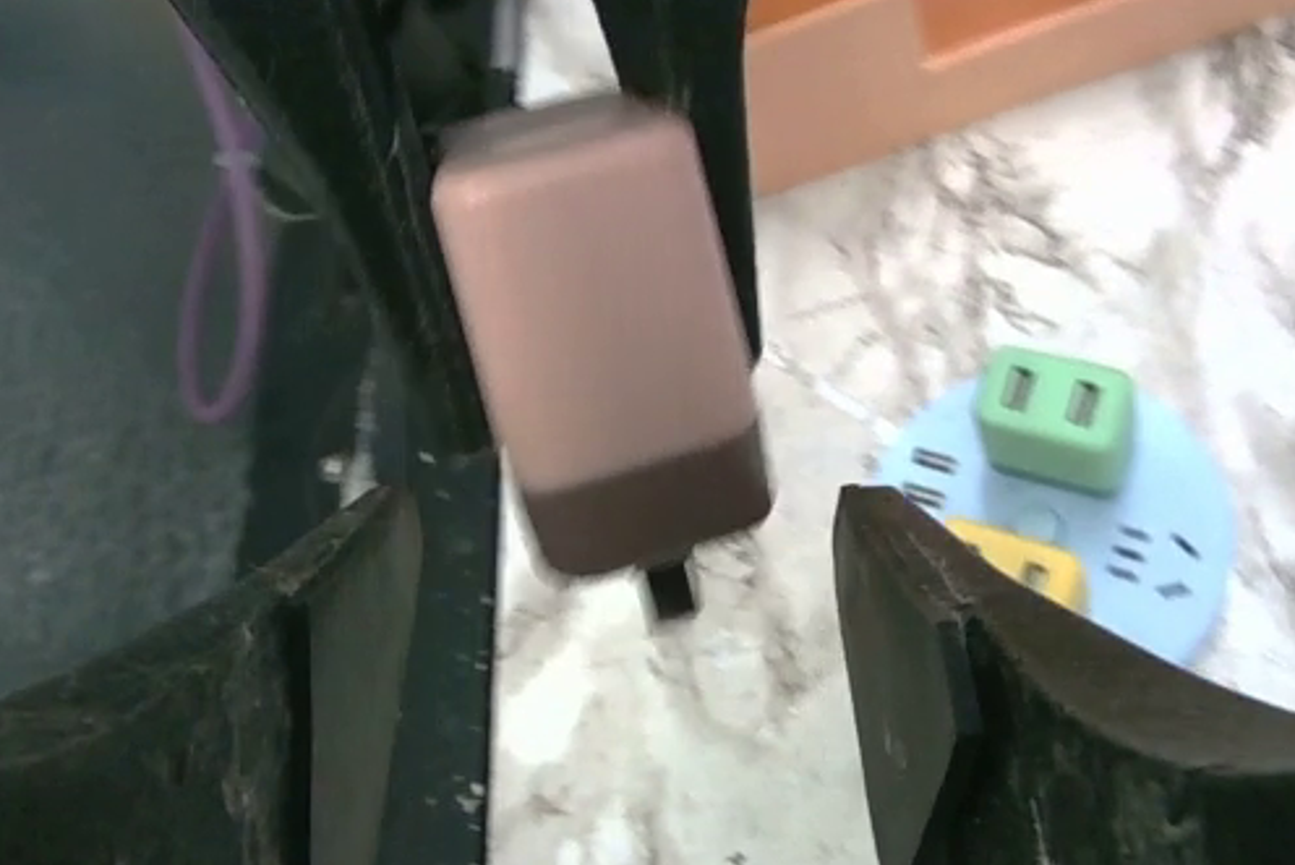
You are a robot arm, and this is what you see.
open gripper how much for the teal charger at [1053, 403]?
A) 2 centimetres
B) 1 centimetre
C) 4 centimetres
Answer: C)
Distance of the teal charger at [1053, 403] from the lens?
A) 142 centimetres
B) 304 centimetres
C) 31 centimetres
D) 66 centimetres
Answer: C)
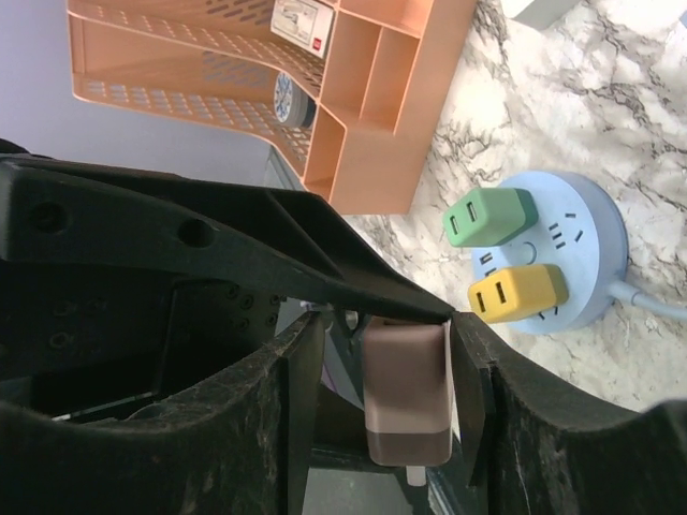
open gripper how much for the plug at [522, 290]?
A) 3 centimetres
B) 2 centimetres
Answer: A)
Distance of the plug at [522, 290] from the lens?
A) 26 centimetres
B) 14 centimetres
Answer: A)
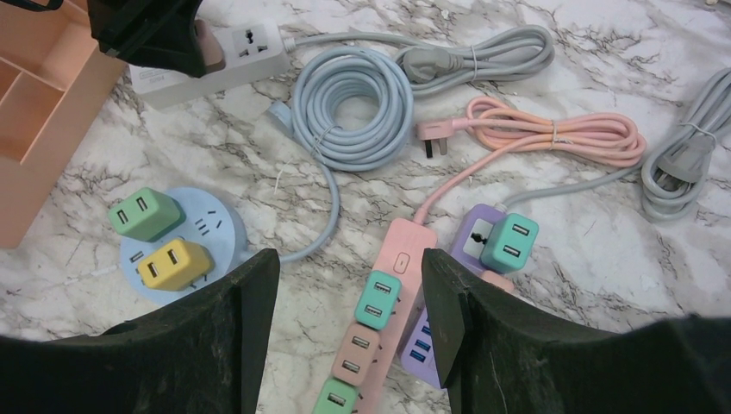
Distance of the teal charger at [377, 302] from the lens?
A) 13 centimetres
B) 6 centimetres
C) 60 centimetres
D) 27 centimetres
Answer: D)
